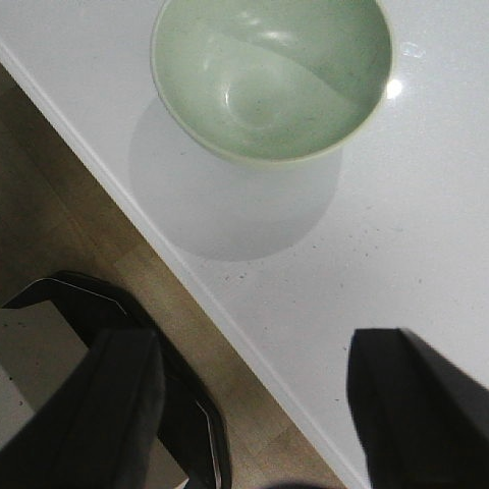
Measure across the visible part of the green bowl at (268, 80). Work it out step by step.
Actual size ≈ 12.1 cm
Edge pixels: (155, 80), (386, 80)
Apparent size = 386 - 155 = 231 px
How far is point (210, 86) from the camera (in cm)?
31.4
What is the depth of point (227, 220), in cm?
31.7
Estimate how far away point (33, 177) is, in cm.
123.3
